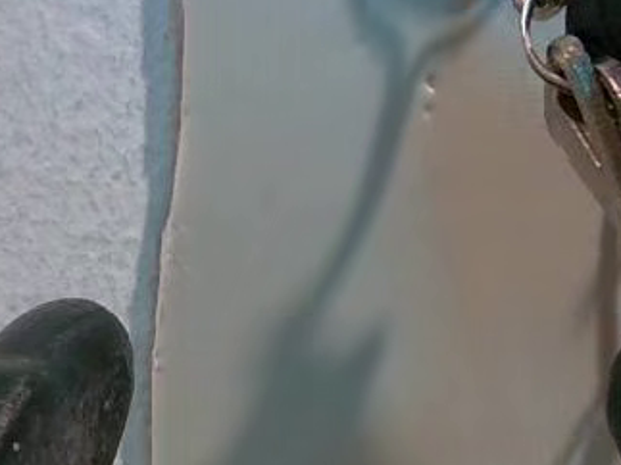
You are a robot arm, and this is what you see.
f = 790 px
<question>If I drew a straight line from the spot at (x=364, y=129) to the spot at (x=372, y=312), how long would it be (metres)?</question>
<answer>0.038</answer>
<question>What distance separates the spot at (x=372, y=312) from the camera (metres)?</question>
<answer>0.165</answer>
<question>distance camera the spot at (x=364, y=129)
In metres, please.</question>
<answer>0.158</answer>
<question>i need the depth for the spot at (x=20, y=77)
In metres, please.</question>
<answer>0.137</answer>
<question>what is distance of the spot at (x=289, y=344) to the camera
In metres, please.</question>
<answer>0.160</answer>
<question>Could you estimate how far the spot at (x=493, y=337) is from the camera (metres)?</question>
<answer>0.176</answer>
